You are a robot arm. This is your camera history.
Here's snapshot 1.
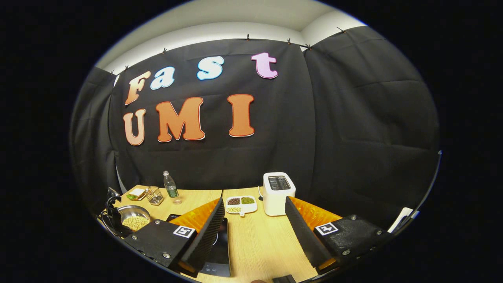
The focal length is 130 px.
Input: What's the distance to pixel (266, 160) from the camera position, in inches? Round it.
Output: 34
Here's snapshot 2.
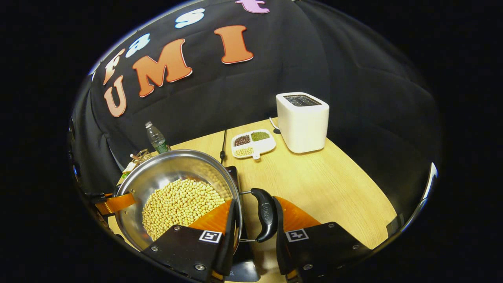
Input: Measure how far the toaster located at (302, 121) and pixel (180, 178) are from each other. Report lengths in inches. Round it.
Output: 13
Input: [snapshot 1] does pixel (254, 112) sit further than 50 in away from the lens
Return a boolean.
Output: false
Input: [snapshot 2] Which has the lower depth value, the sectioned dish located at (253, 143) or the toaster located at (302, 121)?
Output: toaster
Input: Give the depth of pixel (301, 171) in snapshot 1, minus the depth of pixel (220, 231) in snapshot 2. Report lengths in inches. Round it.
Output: 32
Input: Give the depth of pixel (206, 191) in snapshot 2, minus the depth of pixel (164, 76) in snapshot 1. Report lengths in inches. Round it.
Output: -17
